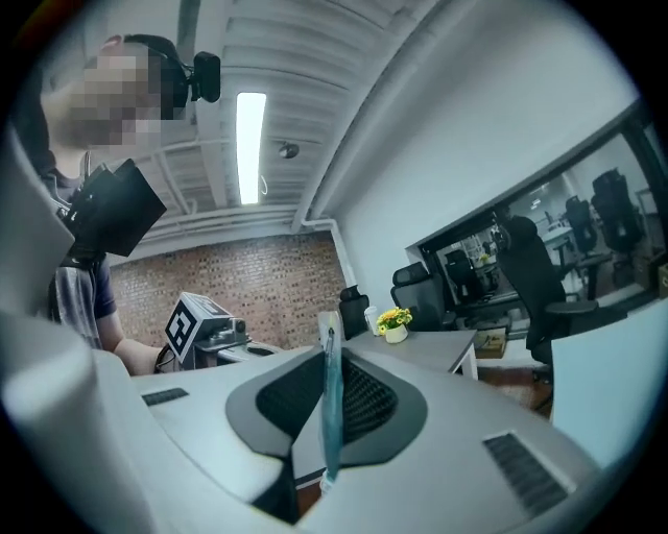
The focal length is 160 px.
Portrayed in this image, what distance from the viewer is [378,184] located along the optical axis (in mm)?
1799

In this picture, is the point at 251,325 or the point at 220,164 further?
the point at 251,325

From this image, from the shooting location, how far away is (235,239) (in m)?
2.18

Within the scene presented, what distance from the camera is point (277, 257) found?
240.4cm

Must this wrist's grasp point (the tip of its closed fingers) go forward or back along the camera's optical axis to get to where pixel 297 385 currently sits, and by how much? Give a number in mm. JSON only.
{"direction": "back", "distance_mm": 33}

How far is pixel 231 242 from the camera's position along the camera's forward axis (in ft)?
7.10

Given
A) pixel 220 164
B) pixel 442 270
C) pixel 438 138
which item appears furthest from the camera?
pixel 442 270

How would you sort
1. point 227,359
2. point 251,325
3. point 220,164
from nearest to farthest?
1. point 227,359
2. point 220,164
3. point 251,325

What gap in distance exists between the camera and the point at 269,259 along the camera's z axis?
234.6 cm

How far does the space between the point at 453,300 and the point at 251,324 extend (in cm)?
259.9

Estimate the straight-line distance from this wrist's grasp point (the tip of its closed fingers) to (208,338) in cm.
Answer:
15.5

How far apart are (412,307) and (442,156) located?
55.63 inches

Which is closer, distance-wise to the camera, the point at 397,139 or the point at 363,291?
the point at 397,139

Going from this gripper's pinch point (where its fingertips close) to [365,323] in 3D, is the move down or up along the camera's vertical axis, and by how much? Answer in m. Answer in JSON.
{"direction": "down", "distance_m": 0.620}

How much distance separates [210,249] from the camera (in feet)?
6.54

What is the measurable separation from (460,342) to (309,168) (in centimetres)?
251.4

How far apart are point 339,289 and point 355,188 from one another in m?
1.65

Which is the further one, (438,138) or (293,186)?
(293,186)

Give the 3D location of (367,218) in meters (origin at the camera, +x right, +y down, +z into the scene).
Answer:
(0.478, -0.659, 2.080)

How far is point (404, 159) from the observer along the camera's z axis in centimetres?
141.1

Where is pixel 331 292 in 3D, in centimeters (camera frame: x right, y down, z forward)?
(-3.1, 44.1, 258.5)

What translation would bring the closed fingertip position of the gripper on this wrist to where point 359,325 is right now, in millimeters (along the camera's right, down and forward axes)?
(325, 669, 1701)

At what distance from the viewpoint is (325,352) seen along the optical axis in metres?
0.10

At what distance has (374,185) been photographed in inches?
73.54

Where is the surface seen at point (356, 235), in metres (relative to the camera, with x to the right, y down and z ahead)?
(0.357, -0.478, 2.362)

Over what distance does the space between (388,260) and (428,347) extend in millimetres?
1427

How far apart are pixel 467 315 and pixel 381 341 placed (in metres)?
1.22
